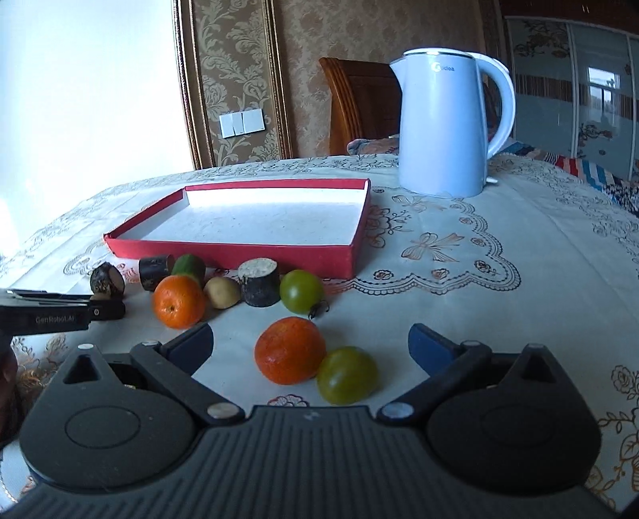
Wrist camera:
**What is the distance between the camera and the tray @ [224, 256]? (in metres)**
Close to 0.280m.

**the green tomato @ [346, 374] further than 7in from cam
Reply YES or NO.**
NO.

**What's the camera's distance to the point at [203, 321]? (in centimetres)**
It's 22.8cm away.

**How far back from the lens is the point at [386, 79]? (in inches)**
Roughly 51.8in.

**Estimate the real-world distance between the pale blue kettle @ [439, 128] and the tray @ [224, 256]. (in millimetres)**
About 347mm.

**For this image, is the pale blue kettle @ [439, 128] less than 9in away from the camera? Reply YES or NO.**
NO.

